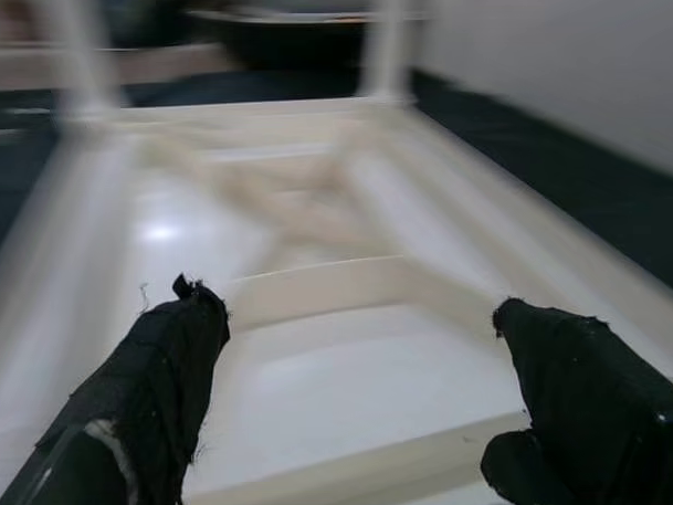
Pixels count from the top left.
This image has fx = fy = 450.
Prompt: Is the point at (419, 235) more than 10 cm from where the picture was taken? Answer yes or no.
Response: Yes.

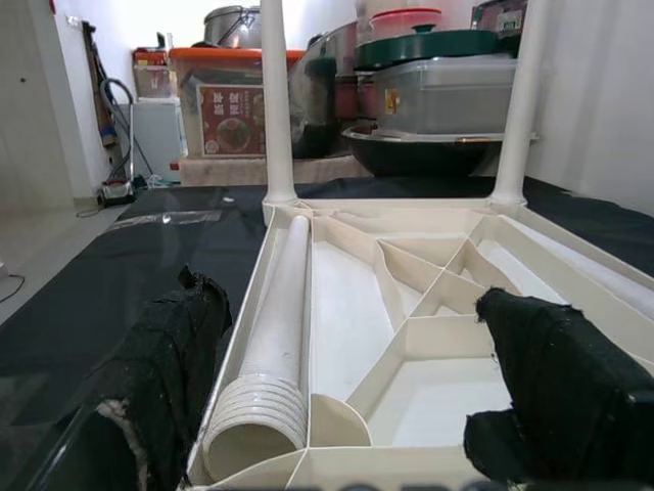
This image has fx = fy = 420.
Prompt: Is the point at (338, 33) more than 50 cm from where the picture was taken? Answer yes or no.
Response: Yes.

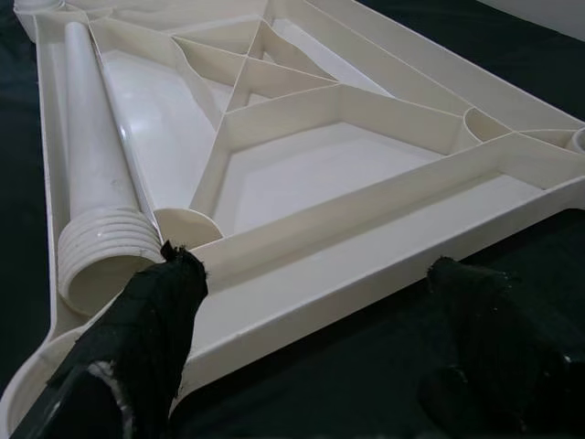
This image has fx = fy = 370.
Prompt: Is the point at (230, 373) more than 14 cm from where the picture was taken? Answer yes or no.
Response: Yes.

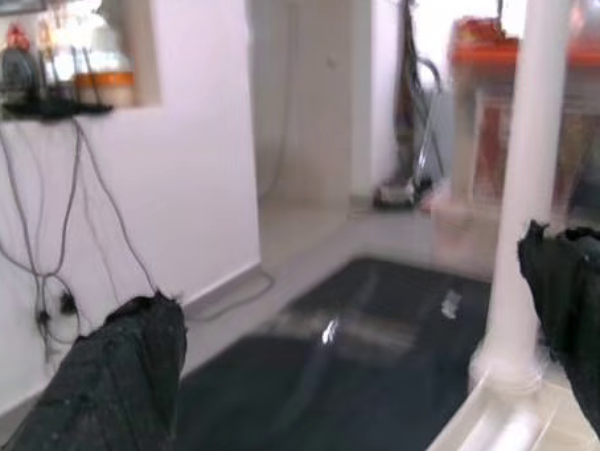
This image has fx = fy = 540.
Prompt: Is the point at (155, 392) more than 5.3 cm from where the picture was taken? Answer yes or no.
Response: Yes.

